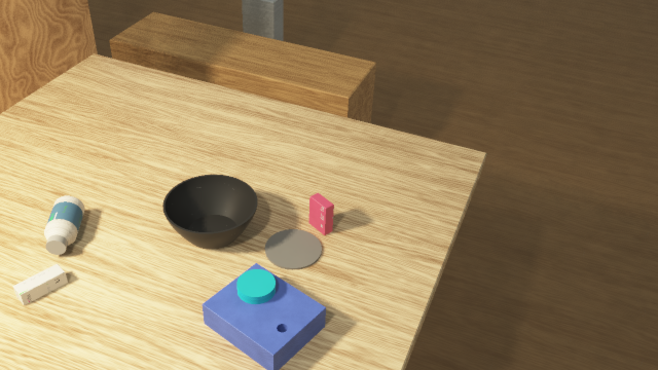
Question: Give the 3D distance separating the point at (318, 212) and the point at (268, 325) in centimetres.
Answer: 25 cm.

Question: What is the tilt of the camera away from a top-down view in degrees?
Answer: 52 deg.

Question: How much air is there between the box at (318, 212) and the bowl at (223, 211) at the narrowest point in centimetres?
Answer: 9 cm.

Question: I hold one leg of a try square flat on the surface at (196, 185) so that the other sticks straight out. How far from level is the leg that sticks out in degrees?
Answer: 20 deg.

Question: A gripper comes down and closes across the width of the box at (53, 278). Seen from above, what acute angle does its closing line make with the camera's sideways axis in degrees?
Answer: 43 deg.

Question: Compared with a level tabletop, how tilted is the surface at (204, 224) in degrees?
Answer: 0 deg.

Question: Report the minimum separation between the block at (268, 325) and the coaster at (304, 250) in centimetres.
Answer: 4 cm.

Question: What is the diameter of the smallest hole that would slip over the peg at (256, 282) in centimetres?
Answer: 5 cm.

